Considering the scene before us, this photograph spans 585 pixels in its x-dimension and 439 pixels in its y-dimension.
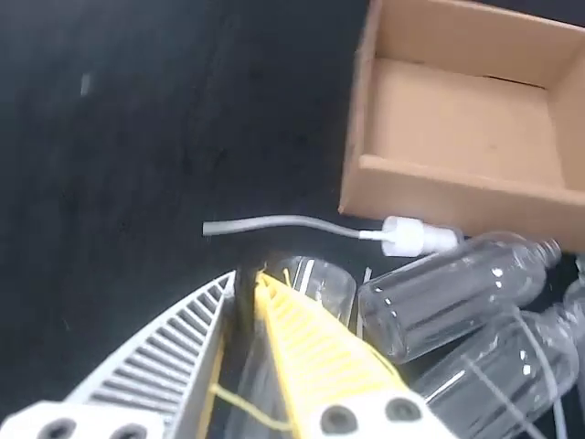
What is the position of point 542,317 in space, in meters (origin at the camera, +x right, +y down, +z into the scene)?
(0.138, 0.055, 0.222)

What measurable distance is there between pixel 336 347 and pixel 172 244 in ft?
0.58

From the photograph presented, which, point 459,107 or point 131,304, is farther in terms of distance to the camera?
point 459,107

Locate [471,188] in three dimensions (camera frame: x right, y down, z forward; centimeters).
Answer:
(9.5, -1.3, 21.1)

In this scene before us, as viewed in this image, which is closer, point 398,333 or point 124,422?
point 124,422

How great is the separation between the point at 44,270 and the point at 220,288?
0.17 metres

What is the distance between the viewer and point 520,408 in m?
0.19

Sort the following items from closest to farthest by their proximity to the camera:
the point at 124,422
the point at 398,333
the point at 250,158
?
1. the point at 124,422
2. the point at 398,333
3. the point at 250,158

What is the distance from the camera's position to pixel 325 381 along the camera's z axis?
89 millimetres

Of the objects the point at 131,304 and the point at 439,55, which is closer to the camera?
the point at 131,304

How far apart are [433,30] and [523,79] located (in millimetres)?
84

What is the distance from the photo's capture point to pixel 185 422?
8.1 centimetres

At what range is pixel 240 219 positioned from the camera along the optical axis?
262 millimetres

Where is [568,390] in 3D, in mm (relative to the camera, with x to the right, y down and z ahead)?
(150, 93, 218)

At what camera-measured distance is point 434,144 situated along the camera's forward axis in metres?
0.29

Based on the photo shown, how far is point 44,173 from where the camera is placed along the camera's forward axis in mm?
276

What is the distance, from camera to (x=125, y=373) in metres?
0.09

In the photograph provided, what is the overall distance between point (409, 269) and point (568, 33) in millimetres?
210

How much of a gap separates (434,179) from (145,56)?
0.807 feet

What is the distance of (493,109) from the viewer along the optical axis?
1.031 ft

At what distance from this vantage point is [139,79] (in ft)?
1.05

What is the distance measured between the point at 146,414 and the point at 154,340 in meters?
0.03

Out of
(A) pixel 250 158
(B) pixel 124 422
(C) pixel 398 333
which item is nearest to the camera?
(B) pixel 124 422
